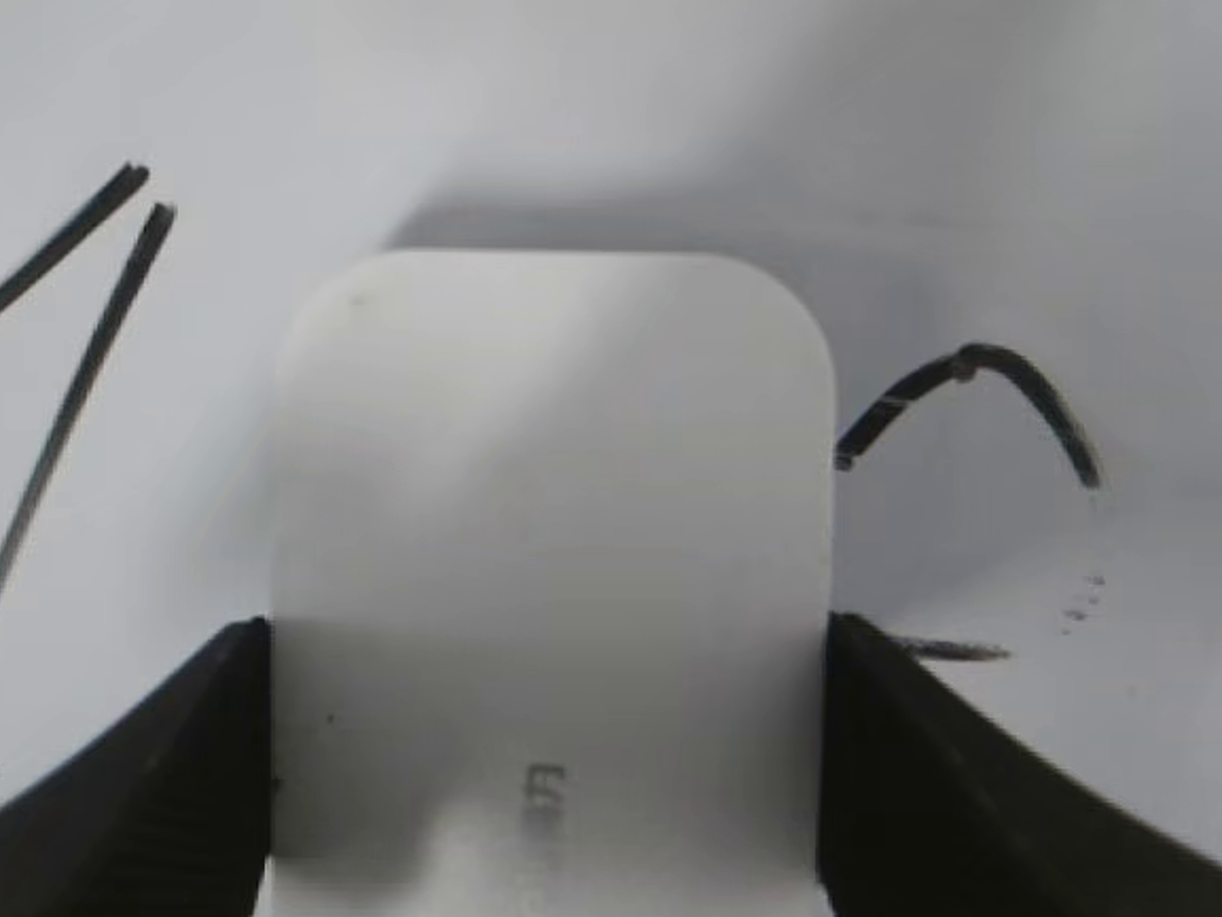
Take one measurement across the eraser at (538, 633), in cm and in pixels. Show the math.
True size ~ 6.0 cm
Edge pixels: (274, 633), (824, 633)
Size in the image = 824 - 274 = 550 px
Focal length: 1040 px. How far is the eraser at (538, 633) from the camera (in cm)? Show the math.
Depth = focal length * true size / size in the image = 1040 * 6.0 / 550 = 11.3 cm
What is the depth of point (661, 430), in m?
0.11
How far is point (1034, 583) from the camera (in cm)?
15.2
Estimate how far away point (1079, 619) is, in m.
0.15
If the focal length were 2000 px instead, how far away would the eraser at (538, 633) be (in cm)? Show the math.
Depth = focal length * true size / size in the image = 2000 * 6.0 / 550 = 21.8 cm
